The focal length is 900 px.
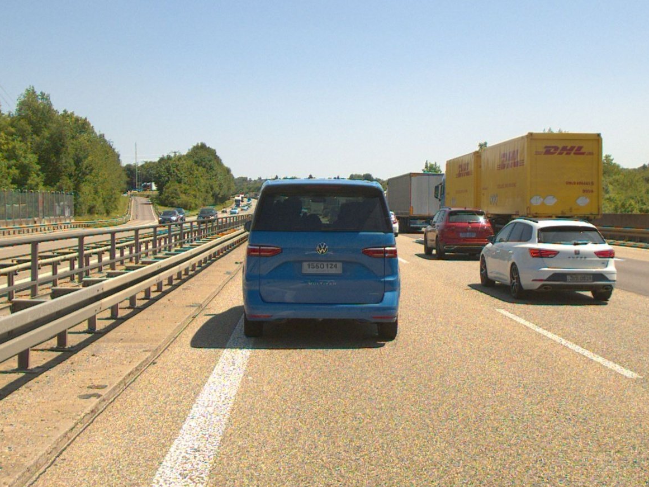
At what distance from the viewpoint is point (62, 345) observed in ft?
31.0

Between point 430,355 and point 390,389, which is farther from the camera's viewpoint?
point 430,355

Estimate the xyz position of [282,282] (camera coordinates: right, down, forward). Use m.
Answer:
(-0.49, 0.42, 10.33)

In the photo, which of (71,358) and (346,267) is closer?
(71,358)

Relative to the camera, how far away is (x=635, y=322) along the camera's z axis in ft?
42.4

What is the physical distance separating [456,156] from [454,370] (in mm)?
34972

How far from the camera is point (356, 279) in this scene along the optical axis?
33.9ft

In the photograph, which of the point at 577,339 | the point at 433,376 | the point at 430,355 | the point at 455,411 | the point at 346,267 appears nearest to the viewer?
the point at 455,411

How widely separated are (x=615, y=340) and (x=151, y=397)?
243 inches

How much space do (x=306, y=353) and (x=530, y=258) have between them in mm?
7166

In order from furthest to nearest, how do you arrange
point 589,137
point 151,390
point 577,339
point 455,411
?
point 589,137, point 577,339, point 151,390, point 455,411

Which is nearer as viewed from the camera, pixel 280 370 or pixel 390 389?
pixel 390 389

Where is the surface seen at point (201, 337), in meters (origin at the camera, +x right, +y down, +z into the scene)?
(-1.47, 1.08, 10.88)

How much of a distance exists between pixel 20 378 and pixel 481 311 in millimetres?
8087

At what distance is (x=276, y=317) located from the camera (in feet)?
33.7

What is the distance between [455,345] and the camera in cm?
1050

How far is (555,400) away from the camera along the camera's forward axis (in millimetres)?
7570

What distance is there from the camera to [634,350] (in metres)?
10.3

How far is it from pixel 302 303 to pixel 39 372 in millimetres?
3266

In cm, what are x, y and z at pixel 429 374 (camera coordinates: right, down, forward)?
(100, 118, 864)

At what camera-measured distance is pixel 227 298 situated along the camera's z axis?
15720 millimetres

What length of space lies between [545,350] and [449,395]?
9.47ft

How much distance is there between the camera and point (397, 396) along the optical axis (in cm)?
754
